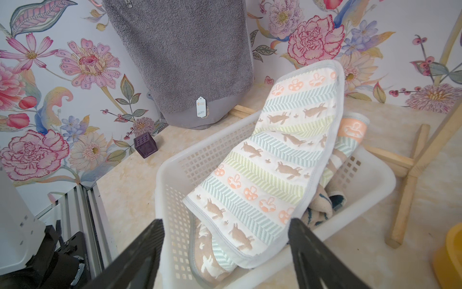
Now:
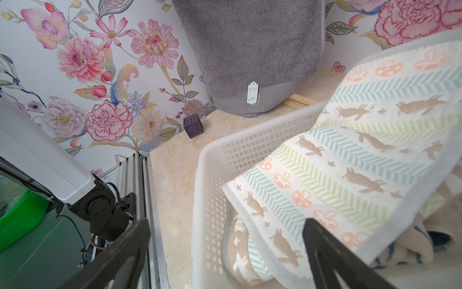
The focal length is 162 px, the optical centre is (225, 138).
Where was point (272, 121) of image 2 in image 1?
[220, 133]
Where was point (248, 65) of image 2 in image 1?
[194, 82]
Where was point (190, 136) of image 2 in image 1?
[144, 156]
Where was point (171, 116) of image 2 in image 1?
[119, 138]
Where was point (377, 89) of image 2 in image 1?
[291, 100]
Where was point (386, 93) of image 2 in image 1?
[296, 102]
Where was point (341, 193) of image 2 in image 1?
[276, 183]
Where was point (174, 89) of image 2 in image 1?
[119, 109]
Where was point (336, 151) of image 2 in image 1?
[270, 150]
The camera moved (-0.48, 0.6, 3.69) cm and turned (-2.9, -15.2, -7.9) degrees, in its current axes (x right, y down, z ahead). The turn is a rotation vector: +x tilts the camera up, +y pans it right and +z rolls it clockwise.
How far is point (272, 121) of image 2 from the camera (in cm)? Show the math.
Match in image 1: (220, 133)
Lens distortion: small
Corrected for the turn = (220, 133) rotated by (2.9, 15.2, 7.9) degrees = (265, 127)
Disparity in x = 265 - 272 = -7 px, too small to triangulate
Depth ~ 33.3 cm
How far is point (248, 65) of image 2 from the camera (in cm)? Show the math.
Match in image 1: (194, 82)
Lens distortion: small, but non-square pixels can throw off triangulation
Depth ~ 50.7 cm
